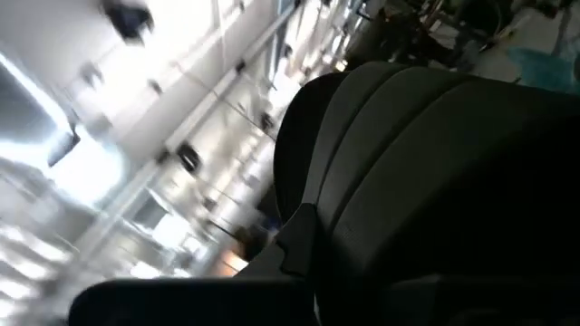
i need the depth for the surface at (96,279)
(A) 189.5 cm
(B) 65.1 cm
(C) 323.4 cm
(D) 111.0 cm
C
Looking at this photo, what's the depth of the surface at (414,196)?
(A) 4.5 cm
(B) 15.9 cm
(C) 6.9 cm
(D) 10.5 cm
C
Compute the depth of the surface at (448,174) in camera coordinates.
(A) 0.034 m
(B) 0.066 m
B
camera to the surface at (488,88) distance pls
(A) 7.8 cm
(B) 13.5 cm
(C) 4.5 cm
A
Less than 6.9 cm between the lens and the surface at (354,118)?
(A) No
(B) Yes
A
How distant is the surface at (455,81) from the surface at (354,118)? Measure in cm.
3.2 cm
